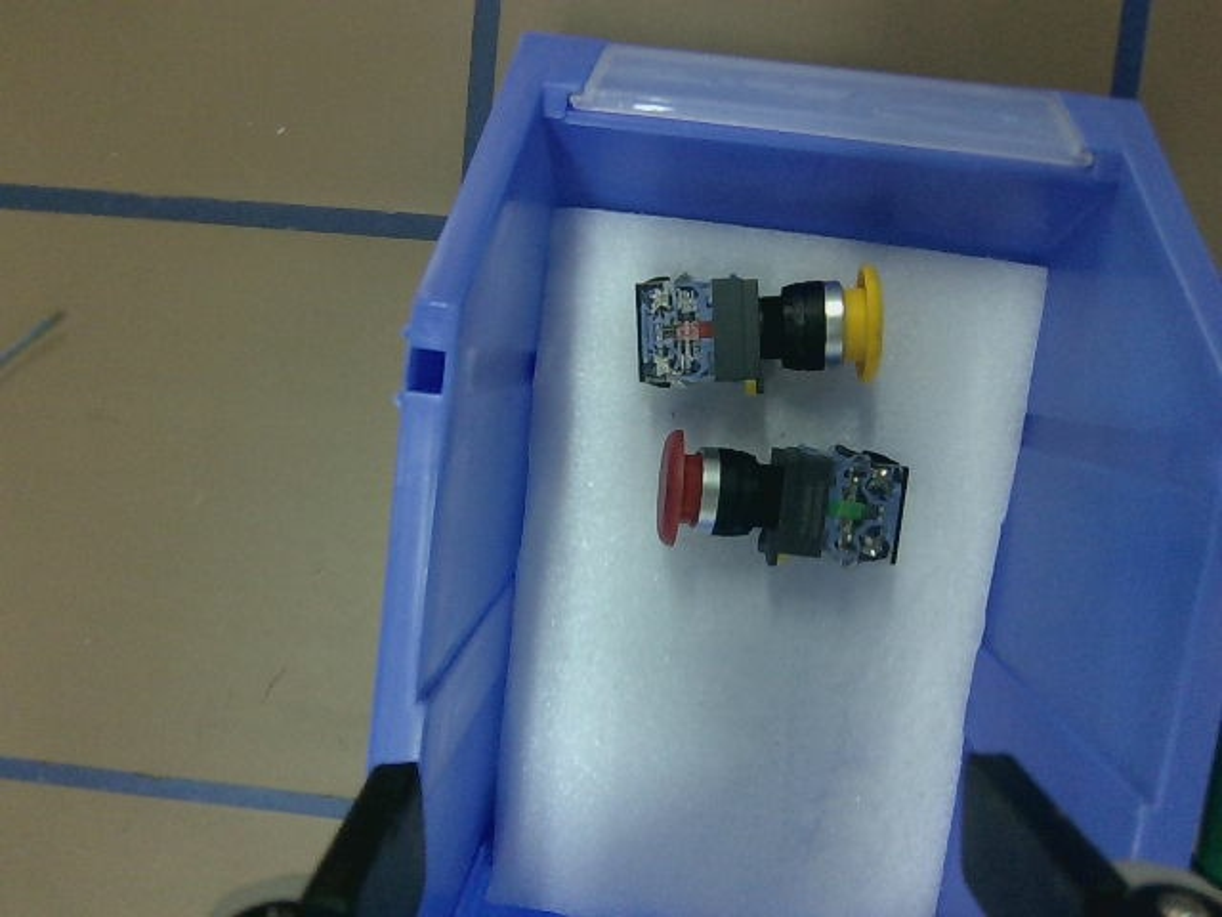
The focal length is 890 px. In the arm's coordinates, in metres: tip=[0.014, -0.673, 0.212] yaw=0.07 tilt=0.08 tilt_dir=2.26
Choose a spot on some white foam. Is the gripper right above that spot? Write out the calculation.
White foam: at (732, 740)
Where the gripper would land: (674, 597)
Error right in the image ≈ 0.020 m
Error up in the image ≈ -0.054 m
Image right, in the arm's axes = (cos(yaw), sin(yaw)) = (cos(0.07), sin(0.07)) = (0.998, 0.070)
Image up, in the arm's axes = (-sin(yaw), cos(yaw)) = (-0.070, 0.998)
Move = error right × image right + error up × image up = 0.020 × (0.998, 0.070) + (-0.054) × (-0.070, 0.998) = (0.024, -0.052) m
New position = tip + move = (0.014, -0.673) + (0.024, -0.052) = (0.038, -0.725) m
Length of the move = √(0.024² + (-0.052)²) = 0.057 m
Lined up (within 0.02 m)? 0.057 ≥ 0.02, so no
